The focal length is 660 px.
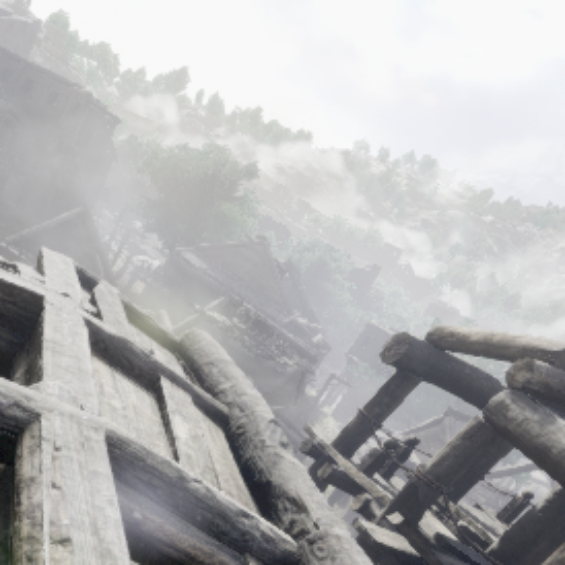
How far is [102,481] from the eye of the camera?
3.03 metres

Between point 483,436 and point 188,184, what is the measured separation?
50.6 meters

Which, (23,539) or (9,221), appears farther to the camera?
(9,221)

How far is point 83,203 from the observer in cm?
5347

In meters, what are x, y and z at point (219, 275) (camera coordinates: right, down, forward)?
(-4.42, -0.33, 45.15)

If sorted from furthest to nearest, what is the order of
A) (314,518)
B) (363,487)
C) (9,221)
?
(9,221), (363,487), (314,518)

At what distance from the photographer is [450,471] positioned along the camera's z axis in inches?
353

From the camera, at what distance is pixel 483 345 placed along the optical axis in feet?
33.0

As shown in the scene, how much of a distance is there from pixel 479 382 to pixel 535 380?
2.69 metres

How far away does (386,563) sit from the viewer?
12.4m

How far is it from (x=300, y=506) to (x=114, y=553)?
248 centimetres

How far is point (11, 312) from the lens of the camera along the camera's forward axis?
219 inches

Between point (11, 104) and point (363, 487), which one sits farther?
point (11, 104)

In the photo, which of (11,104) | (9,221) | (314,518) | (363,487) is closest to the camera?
(314,518)

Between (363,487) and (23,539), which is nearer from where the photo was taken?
(23,539)

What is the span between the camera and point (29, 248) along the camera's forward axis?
29090mm

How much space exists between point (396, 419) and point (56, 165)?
3015 cm

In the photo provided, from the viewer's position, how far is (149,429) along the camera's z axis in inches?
192

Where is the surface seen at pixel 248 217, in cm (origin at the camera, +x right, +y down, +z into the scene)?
(-338, -536, 6023)

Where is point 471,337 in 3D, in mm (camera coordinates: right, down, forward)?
(2647, 880, 10354)

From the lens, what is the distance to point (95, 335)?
5.68 metres

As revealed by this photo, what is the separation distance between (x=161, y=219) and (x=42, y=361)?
54.0 metres

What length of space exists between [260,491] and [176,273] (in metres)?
42.3
